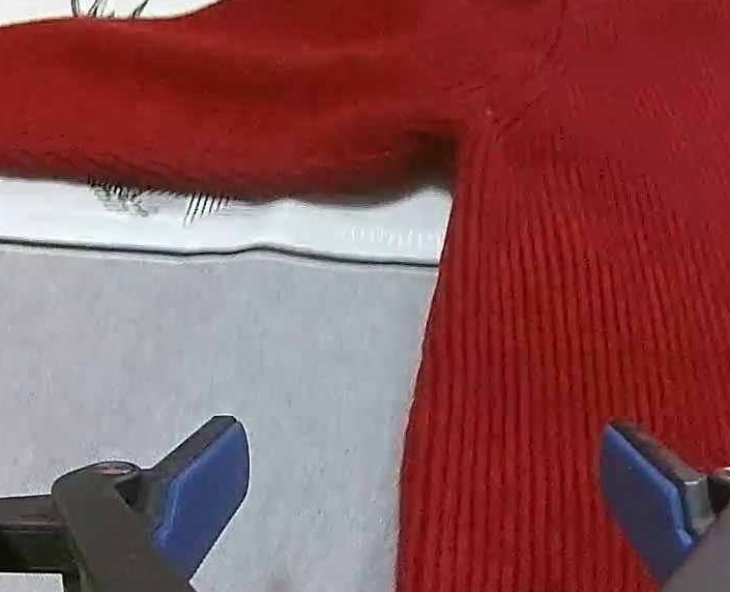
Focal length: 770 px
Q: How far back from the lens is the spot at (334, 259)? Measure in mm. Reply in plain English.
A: The spot at (334, 259) is at a depth of 316 mm.
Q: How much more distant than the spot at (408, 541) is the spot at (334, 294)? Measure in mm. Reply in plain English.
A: With the spot at (408, 541) set to zero depth, the spot at (334, 294) sits at 74 mm.
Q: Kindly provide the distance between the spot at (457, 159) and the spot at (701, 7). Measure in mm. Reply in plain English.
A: The spot at (701, 7) lies at a distance from the spot at (457, 159) of about 209 mm.
